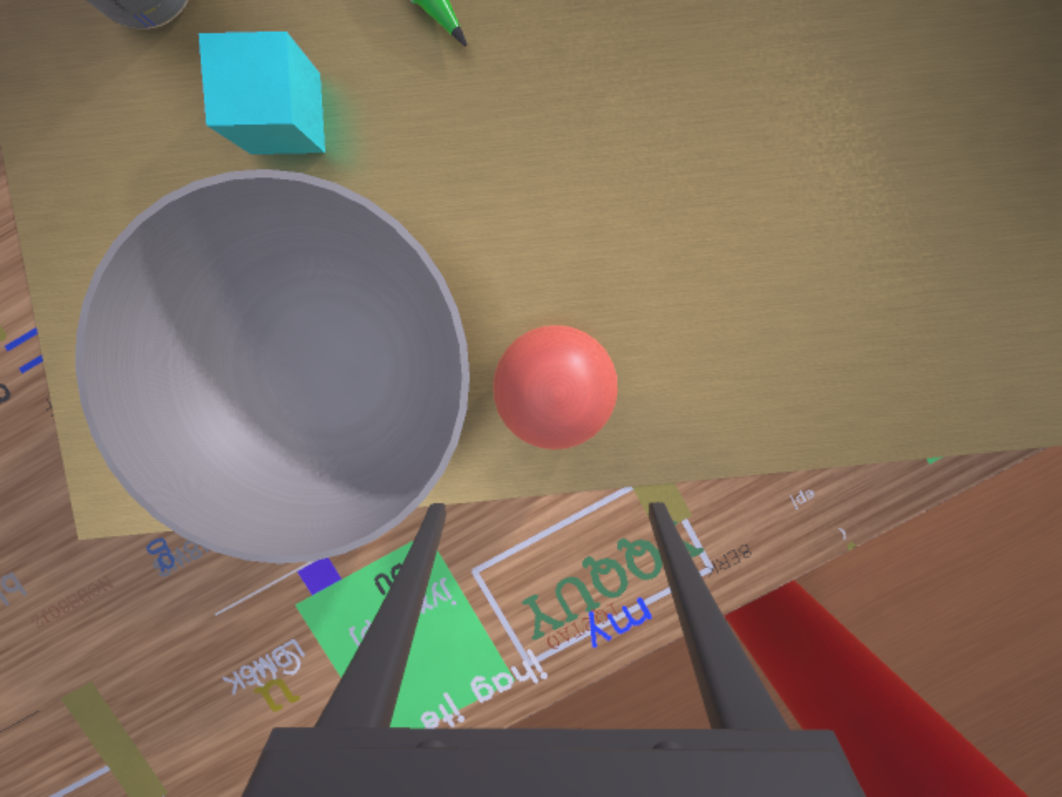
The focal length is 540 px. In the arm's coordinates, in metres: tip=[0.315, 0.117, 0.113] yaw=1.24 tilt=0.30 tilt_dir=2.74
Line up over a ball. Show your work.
Ball: at (555, 387)
Spot straight below the gripper: (541, 446)
Gap right in the image ≈ 0.005 m
Gap up in the image ≈ 0.027 m
Image right, in the arm's axes = (cos(yaw), sin(yaw)) = (cos(1.24), sin(1.24)) = (0.325, 0.946)
Image up, in the arm's axes = (-sin(yaw), cos(yaw)) = (-0.946, 0.325)
Move = gap right * image right + gap up * image up = 0.005 * (0.325, 0.946) + 0.027 * (-0.946, 0.325) = (-0.024, 0.014) m
Target = tip + move = (0.315, 0.117) + (-0.024, 0.014) = (0.291, 0.131) m
Distance to move = sqrt((-0.024)^2 + 0.014^2) = 0.028 m
Already lined up (within 0.02 m)? 0.028 >= 0.02, so no
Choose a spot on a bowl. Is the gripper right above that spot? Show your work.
Bowl: at (272, 366)
Spot straight below the gripper: (541, 446)
Gap right in the image ≈ -0.133 m
Gap up in the image ≈ 0.035 m
Image right, in the arm's axes = (cos(yaw), sin(yaw)) = (cos(1.24), sin(1.24)) = (0.325, 0.946)
Image up, in the arm's axes = (-sin(yaw), cos(yaw)) = (-0.946, 0.325)
Move = gap right * image right + gap up * image up = -0.133 * (0.325, 0.946) + 0.035 * (-0.946, 0.325) = (-0.076, -0.114) m
Target = tip + move = (0.315, 0.117) + (-0.076, -0.114) = (0.239, 0.003) m
Distance to move = sqrt((-0.076)^2 + (-0.114)^2) = 0.137 m
Lined up (within 0.02 m)? 0.137 >= 0.02, so no
